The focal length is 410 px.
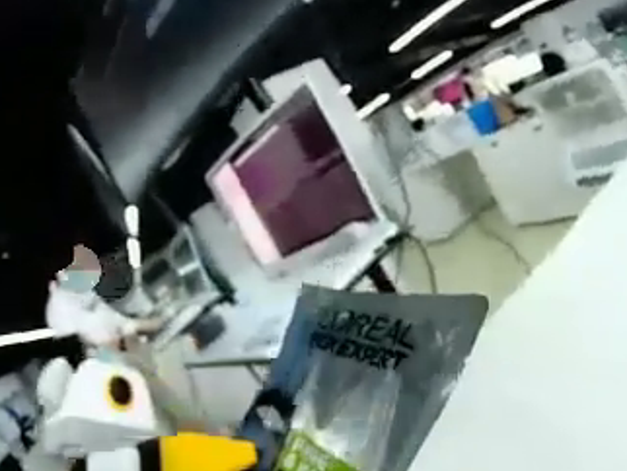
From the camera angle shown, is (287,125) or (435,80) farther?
(435,80)

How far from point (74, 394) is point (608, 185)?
32.60 inches

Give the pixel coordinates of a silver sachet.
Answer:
(368,398)

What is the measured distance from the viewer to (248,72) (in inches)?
21.43

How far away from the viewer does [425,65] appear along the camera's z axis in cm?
479.7

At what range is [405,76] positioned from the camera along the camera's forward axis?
484.5 cm

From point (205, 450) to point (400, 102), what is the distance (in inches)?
201.03

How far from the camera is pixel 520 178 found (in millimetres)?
2577

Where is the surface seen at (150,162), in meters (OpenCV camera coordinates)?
(-0.301, -0.150, 0.727)

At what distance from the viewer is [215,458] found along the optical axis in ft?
0.54

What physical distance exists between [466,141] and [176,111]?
2.70 metres

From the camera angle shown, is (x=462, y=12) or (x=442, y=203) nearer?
(x=442, y=203)

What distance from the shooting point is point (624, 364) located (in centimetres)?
24.6

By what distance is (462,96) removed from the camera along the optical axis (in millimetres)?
4370

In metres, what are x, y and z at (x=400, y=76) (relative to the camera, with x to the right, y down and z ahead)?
(1.002, -2.046, 4.855)

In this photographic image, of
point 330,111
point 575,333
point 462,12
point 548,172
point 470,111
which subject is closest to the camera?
point 575,333

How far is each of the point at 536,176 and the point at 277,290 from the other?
242.2 cm

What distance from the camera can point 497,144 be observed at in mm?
2610
